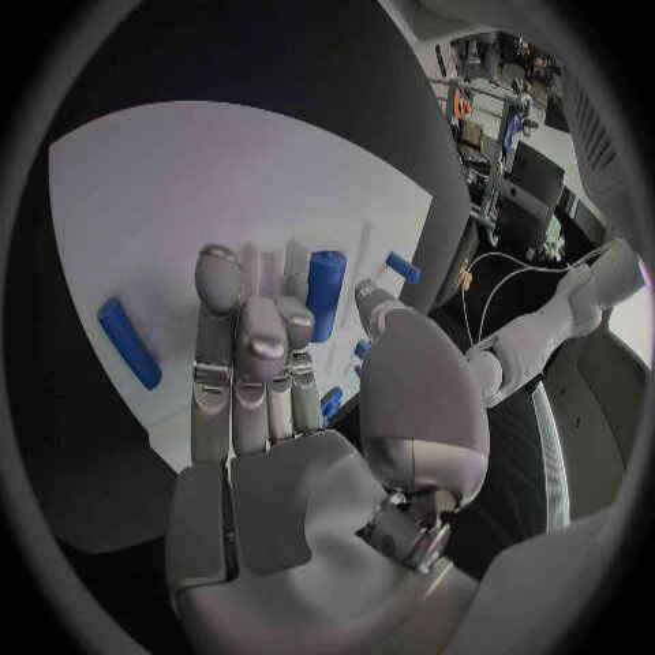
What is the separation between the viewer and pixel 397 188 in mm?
175

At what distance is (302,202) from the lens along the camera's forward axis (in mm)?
118

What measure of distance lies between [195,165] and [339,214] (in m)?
0.110

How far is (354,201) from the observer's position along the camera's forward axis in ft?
0.478

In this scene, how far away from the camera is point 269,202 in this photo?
4.08 inches

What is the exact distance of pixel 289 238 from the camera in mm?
126

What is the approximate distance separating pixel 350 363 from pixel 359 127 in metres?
0.273

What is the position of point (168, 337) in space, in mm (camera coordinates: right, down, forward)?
(-101, 6, 97)

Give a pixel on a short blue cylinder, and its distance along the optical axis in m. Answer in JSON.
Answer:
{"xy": [324, 292], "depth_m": 0.131}

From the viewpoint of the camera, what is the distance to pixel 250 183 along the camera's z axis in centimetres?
9.0

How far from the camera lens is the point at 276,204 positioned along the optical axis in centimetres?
10.7

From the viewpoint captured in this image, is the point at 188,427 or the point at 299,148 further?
the point at 188,427

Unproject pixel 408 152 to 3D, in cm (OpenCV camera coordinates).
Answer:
(9.9, -16.0, 16.1)

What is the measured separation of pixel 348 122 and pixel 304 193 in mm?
61

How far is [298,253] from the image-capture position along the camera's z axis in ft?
0.448

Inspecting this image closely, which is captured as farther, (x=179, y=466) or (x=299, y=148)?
(x=179, y=466)

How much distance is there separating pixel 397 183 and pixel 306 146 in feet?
0.403

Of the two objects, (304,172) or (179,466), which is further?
(179,466)
